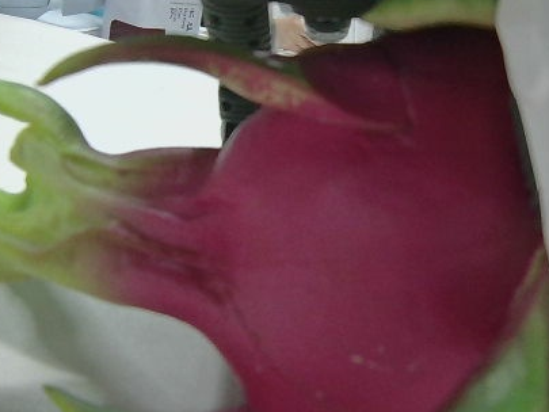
Looking through the camera, point (145, 328) is about 0.18 metres away.
Point (216, 206) is at a depth of 0.11 metres.
Given point (292, 266) and point (61, 377), the farther one from the lens is point (61, 377).
The camera depth at point (412, 315) is 0.10 metres.
Looking through the camera, point (76, 384) is about 0.16 metres away.
The range from the camera to point (34, 27) is 0.50 metres.
